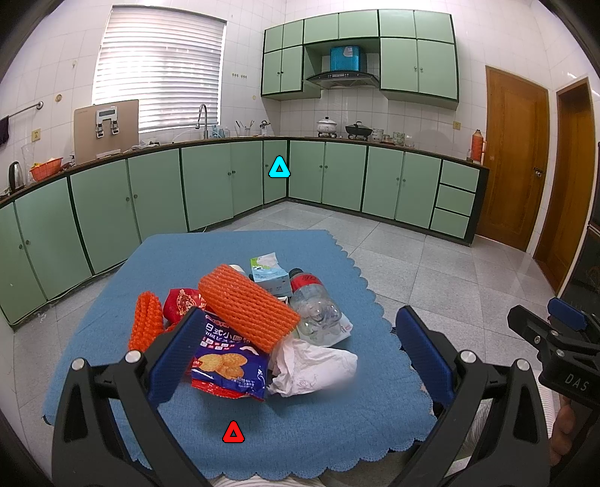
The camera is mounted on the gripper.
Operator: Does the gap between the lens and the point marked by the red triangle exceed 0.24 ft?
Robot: yep
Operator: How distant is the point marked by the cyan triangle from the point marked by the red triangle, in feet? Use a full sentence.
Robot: The Euclidean distance from the point marked by the red triangle to the point marked by the cyan triangle measures 8.4 ft.
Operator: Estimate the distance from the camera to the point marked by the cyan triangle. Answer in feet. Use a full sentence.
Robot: The distance between the lens and the point marked by the cyan triangle is 8.2 ft.
